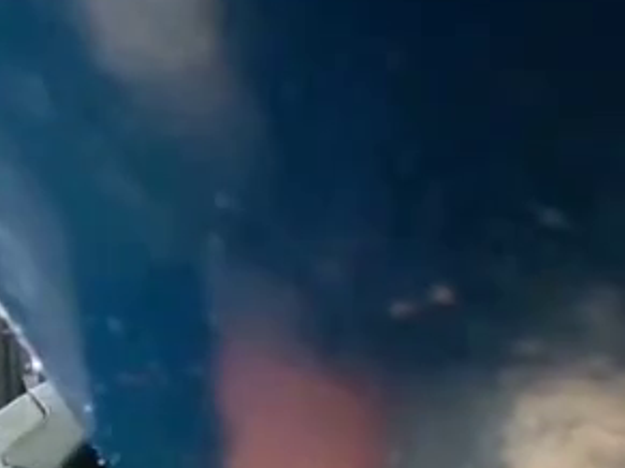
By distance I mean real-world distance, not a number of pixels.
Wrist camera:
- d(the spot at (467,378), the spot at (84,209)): 3 centimetres
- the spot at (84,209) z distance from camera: 5 centimetres
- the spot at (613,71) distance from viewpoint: 4 centimetres
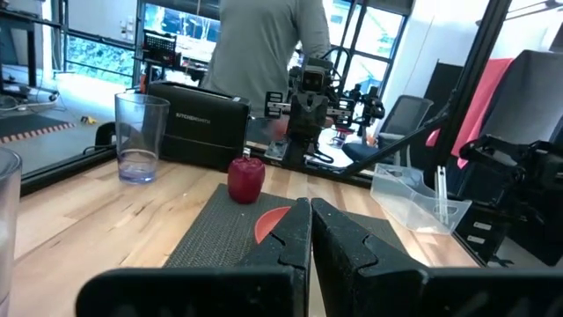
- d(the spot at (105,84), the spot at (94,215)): 529 centimetres
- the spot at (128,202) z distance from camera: 45 centimetres
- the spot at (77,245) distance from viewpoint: 33 centimetres
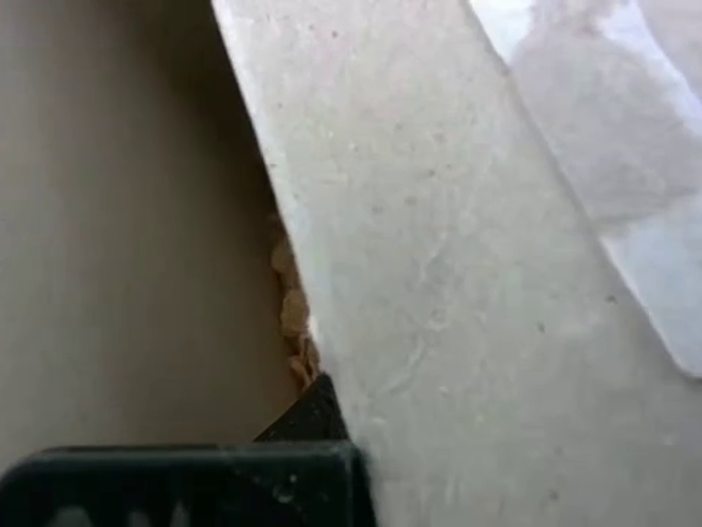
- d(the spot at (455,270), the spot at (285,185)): 3 centimetres
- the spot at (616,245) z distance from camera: 5 centimetres
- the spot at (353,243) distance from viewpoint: 6 centimetres
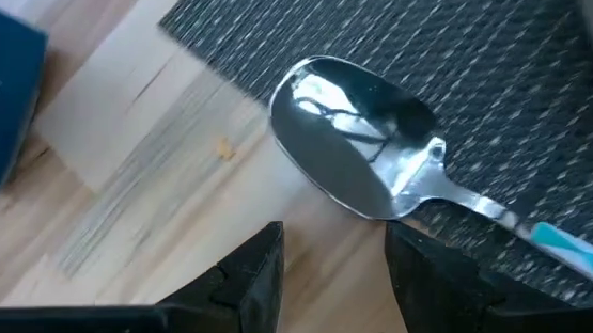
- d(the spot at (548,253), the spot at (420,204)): 4 centimetres
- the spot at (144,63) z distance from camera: 14 centimetres
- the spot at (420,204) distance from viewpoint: 11 centimetres
